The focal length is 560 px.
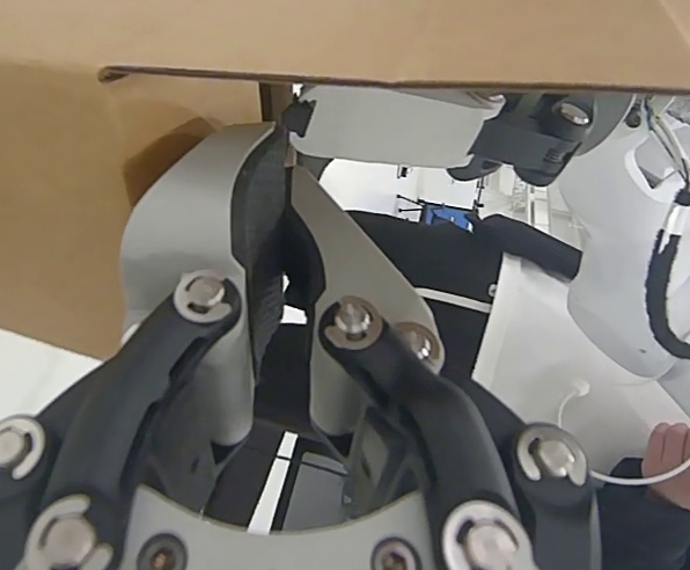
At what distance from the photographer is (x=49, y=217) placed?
10.7 centimetres

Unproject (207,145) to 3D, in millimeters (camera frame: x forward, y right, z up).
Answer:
(106, -27, 27)

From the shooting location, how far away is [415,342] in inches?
3.74

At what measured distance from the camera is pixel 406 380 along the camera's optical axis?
0.285ft

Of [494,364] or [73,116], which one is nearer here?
[73,116]

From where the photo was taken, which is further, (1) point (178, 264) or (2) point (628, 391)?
(2) point (628, 391)

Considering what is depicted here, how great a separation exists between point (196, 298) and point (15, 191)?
0.050 m

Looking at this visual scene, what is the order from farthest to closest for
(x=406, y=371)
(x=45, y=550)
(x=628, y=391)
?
(x=628, y=391) > (x=406, y=371) > (x=45, y=550)

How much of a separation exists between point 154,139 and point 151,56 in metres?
0.018

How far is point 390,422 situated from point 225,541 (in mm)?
29

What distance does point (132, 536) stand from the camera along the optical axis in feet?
0.223

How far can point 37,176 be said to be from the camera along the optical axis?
0.100 m

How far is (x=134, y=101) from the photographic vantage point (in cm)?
9.0

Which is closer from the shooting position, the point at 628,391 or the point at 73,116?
the point at 73,116

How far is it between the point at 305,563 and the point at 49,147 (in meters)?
0.079

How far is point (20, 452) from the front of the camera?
0.248 ft

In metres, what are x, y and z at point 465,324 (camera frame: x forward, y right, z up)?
(0.796, 0.162, -0.051)

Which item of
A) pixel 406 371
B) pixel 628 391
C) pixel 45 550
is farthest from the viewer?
pixel 628 391

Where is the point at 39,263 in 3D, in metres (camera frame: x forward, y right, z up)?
(0.117, -0.068, 0.004)

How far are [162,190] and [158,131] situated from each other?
0.011 m

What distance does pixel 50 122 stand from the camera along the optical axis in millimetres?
90

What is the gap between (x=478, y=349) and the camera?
2.566 ft

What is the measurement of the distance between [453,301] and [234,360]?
73.9 cm
